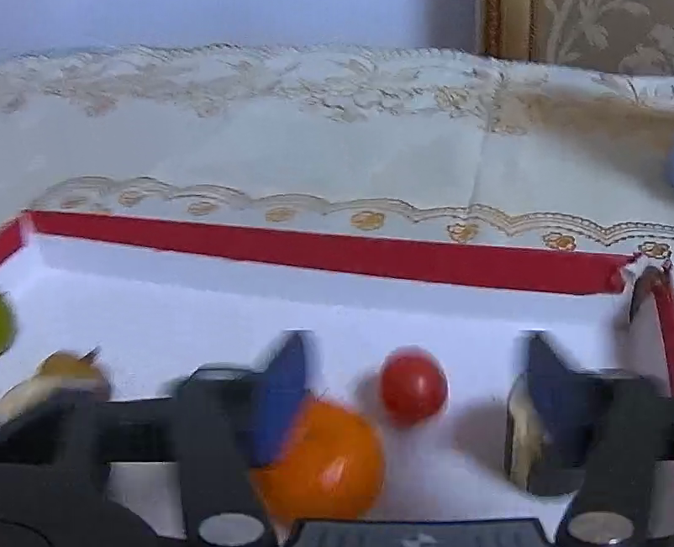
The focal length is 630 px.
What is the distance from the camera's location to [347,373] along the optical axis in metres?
0.251

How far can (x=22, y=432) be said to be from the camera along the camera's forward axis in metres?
0.079

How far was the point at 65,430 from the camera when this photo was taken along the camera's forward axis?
8.0 centimetres

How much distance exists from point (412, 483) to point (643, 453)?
0.479ft

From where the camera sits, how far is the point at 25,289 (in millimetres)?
314

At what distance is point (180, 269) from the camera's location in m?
0.300

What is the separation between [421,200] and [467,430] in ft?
0.572

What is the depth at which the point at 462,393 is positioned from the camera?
0.236 meters

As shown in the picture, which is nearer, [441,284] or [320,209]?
[441,284]

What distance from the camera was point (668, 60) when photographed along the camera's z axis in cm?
76.4

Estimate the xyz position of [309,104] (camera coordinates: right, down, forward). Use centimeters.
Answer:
(-2.4, -13.5, 49.5)

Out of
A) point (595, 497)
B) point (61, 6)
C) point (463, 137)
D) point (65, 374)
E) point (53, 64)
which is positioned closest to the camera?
point (595, 497)

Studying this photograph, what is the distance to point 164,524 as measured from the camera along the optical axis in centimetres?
17.9

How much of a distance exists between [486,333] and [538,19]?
0.657 meters

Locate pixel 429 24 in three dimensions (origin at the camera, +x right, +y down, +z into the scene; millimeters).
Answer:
(133, -371, 881)

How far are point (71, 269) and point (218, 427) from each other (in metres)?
0.272

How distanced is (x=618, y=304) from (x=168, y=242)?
0.684ft

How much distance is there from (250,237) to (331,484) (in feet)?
0.449

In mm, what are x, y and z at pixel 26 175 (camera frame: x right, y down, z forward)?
(-242, -68, 441)

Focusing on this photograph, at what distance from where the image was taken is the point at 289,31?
0.915m

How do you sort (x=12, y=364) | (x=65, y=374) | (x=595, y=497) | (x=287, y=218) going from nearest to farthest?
(x=595, y=497) → (x=65, y=374) → (x=12, y=364) → (x=287, y=218)

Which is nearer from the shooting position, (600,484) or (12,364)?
(600,484)
